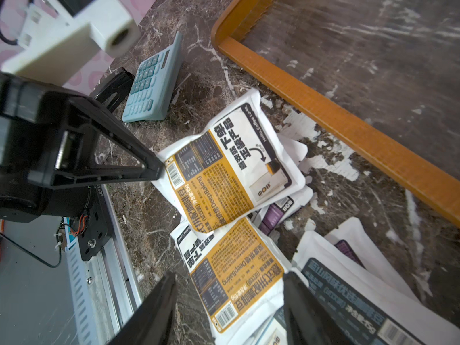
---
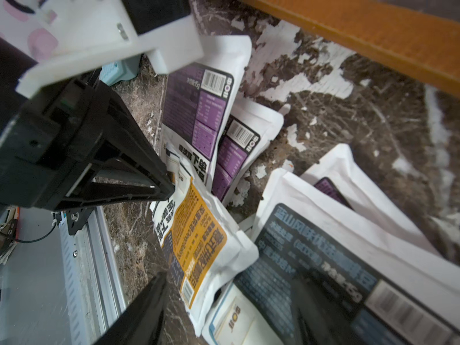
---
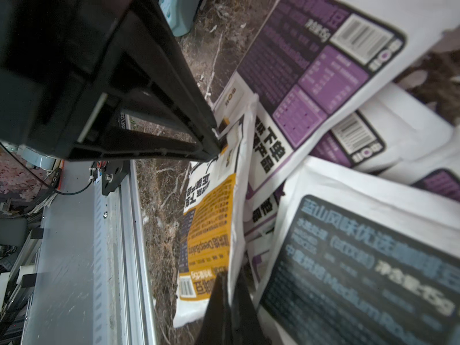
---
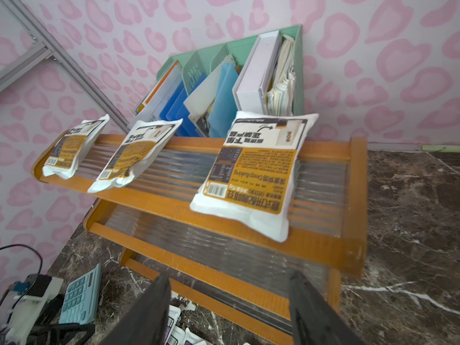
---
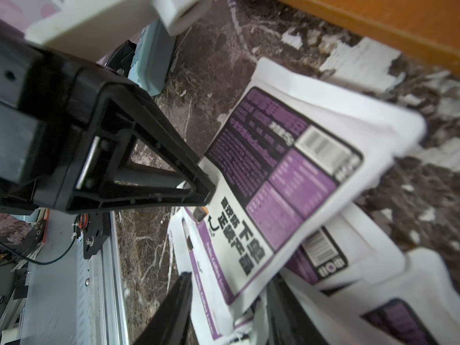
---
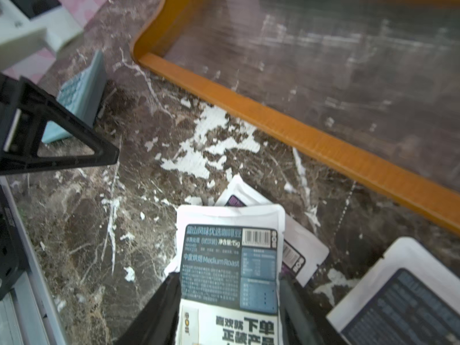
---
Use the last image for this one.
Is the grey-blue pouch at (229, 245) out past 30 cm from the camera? no
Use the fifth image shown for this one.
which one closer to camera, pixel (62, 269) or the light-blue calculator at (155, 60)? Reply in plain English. It's the light-blue calculator at (155, 60).
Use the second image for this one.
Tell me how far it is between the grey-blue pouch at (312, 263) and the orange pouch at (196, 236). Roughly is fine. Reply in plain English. I'd say 7 cm.
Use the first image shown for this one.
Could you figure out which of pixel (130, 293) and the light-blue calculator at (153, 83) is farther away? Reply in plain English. That would be the light-blue calculator at (153, 83).
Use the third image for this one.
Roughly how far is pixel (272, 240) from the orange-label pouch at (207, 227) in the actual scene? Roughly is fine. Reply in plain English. The distance is about 4 cm.
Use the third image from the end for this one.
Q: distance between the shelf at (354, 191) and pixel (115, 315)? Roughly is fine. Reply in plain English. Close to 58 cm.
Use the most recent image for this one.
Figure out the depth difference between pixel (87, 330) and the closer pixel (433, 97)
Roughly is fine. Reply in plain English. Close to 3 cm.
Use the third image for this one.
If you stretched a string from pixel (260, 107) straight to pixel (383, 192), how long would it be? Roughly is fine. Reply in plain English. Somewhere around 8 cm.
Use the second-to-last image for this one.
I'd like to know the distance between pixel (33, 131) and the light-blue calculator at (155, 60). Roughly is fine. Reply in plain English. Somewhere around 19 cm.
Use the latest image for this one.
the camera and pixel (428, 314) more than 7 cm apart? yes
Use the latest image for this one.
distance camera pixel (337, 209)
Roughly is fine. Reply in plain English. 16 cm.
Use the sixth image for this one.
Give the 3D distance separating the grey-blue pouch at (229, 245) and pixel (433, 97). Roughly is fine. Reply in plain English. Estimated: 20 cm.
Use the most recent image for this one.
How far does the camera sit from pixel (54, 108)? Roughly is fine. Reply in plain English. Around 14 cm.
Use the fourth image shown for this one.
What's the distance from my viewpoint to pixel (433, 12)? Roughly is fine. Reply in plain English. It's roughly 30 cm from the lens.
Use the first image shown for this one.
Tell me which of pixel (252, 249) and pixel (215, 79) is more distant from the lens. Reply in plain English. Pixel (215, 79) is the farther one.
